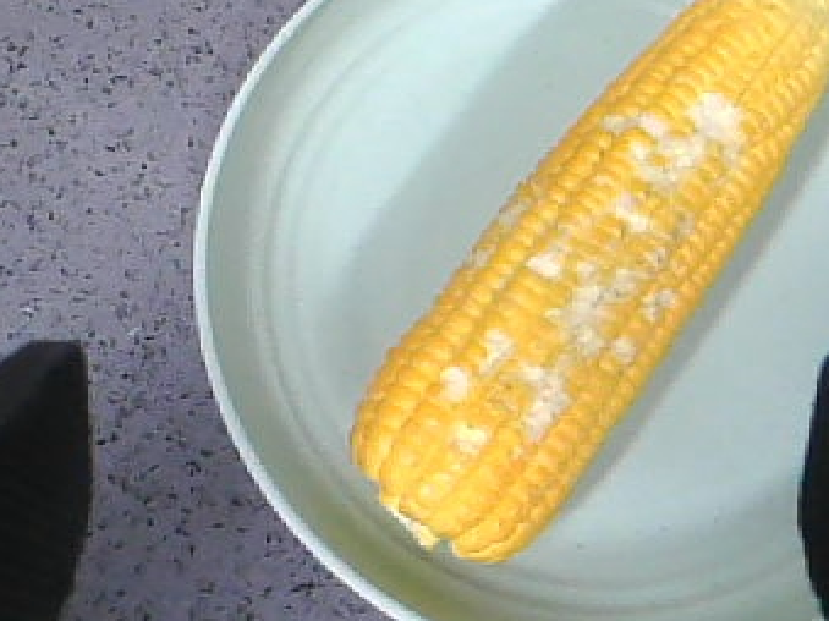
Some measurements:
what's the side-to-side gap from the fingers to the green plate Answer: Left 17 millimetres.
distance from fingertips to the cob? Answer: 140 millimetres.
Estimate the distance between the camera and the green plate. Answer: 317 millimetres.
